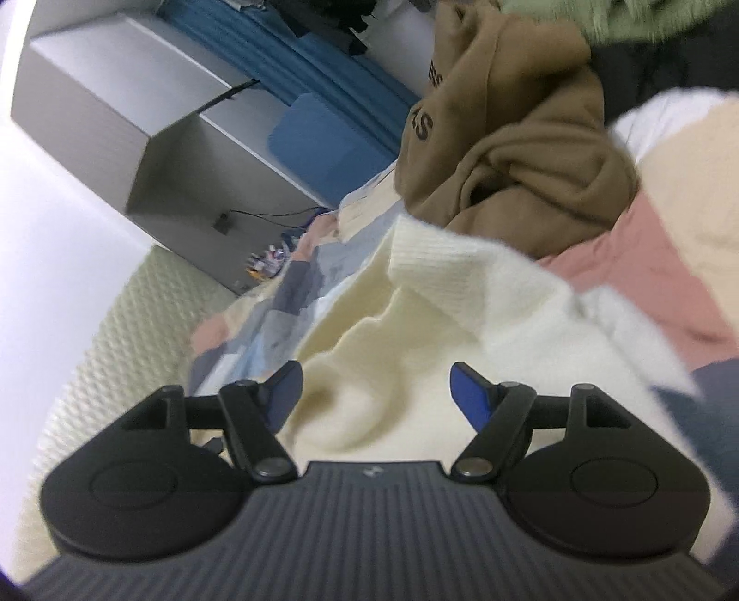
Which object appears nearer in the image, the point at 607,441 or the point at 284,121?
the point at 607,441

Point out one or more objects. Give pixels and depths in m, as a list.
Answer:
- brown hoodie [508, 153]: 0.323 m

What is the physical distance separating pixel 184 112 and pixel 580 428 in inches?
75.16

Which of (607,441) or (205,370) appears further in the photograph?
(205,370)

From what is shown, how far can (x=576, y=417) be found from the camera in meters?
0.068

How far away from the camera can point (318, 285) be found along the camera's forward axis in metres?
0.818

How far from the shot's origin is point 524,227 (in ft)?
1.043

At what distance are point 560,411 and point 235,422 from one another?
85 millimetres

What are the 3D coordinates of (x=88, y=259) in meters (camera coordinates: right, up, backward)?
(-1.437, 0.151, -1.268)

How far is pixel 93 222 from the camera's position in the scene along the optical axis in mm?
1364

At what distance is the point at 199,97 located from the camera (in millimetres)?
1522

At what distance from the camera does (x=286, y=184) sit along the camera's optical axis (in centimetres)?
174.4

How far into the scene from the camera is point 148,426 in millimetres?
68

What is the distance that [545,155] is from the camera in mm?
288

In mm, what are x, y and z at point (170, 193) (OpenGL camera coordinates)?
(-1234, 575, -1737)

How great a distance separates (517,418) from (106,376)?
1451mm

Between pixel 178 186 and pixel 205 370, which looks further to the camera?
pixel 178 186

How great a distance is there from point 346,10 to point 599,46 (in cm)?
133.4
